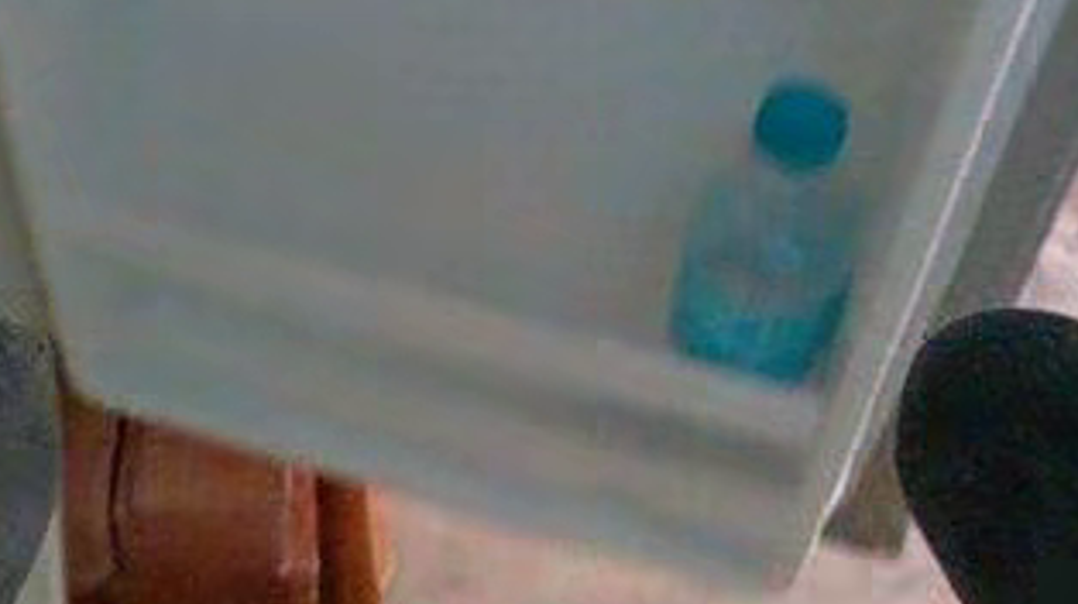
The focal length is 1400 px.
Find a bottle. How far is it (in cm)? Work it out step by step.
Position in the image: (763, 283)
Endpoints: (699, 204), (850, 249)
Apparent size = √((850 − 699)² + (249 − 204)²) = 158 px
Physical size ≈ 5.2 cm
Distance from the camera = focal length × physical size / apparent size = 1400 × 5.2 / 158 = 46.1 cm
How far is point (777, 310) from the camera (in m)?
0.470
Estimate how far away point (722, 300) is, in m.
0.478
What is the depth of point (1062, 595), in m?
0.084
